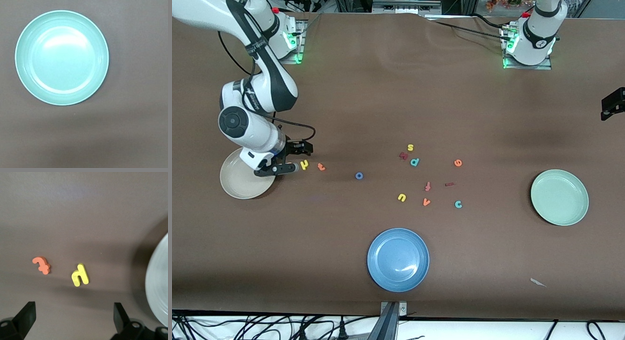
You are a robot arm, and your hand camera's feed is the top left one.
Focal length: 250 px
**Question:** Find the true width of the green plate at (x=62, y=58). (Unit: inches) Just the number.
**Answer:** 7.7

